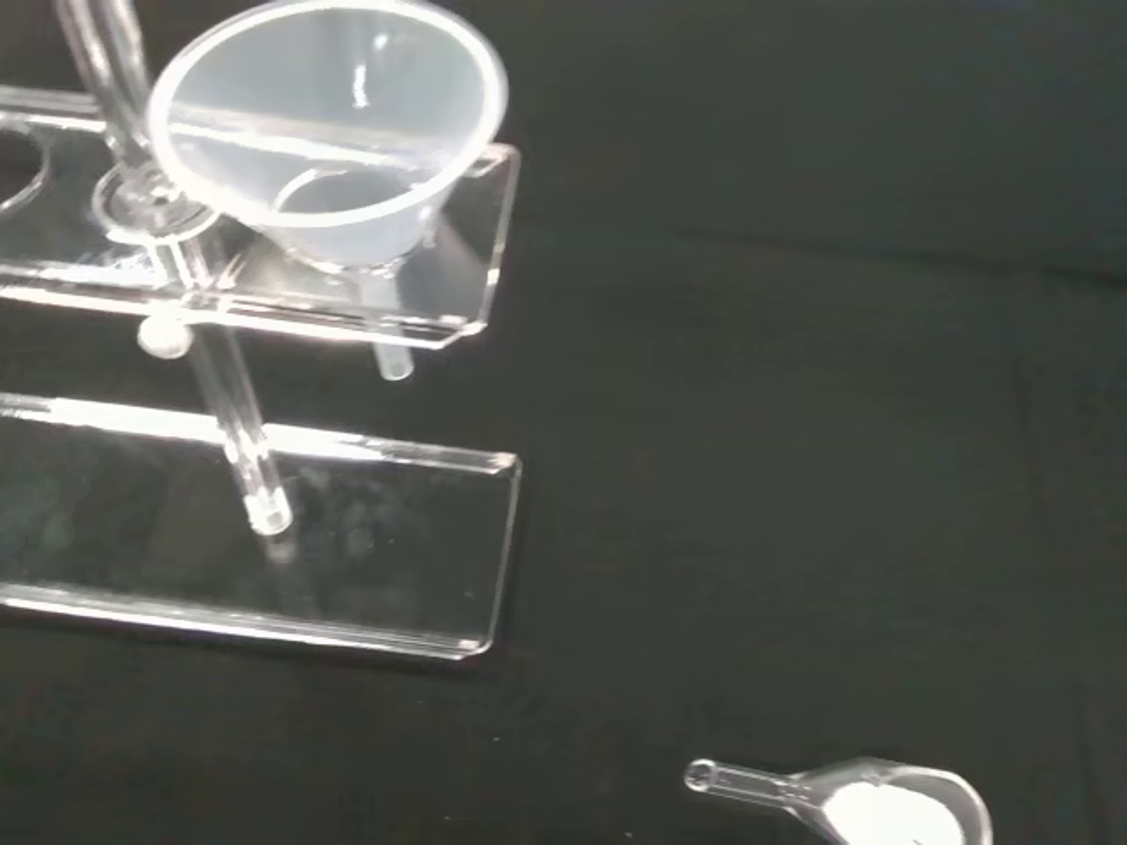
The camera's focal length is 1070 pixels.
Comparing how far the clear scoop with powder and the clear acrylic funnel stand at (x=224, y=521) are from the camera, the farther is the clear acrylic funnel stand.
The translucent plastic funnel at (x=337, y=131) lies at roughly 319 mm from the camera.
